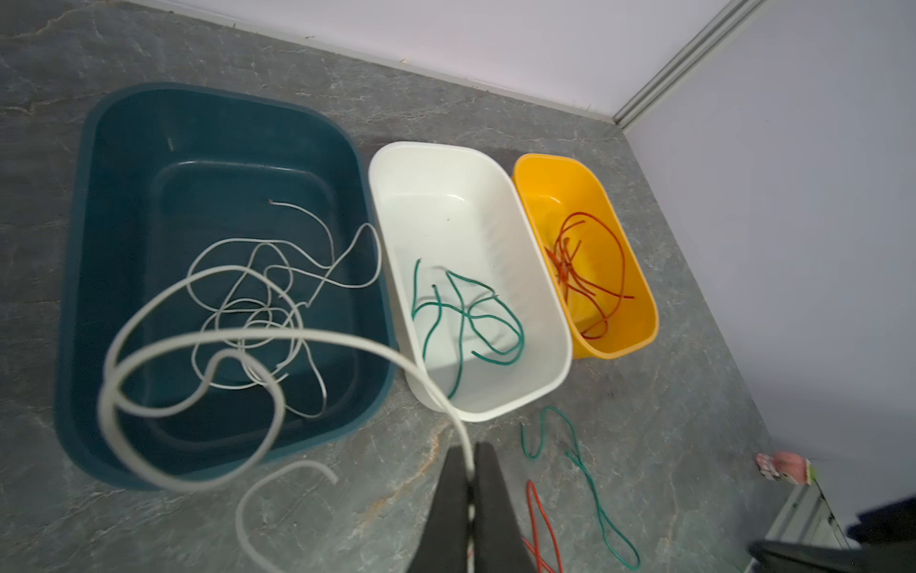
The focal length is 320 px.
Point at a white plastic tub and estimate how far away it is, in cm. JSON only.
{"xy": [453, 219], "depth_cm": 38.4}
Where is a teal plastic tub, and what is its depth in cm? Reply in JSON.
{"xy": [189, 156], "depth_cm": 26.2}
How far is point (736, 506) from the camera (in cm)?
44.3
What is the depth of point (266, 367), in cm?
24.2
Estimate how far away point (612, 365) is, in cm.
42.9
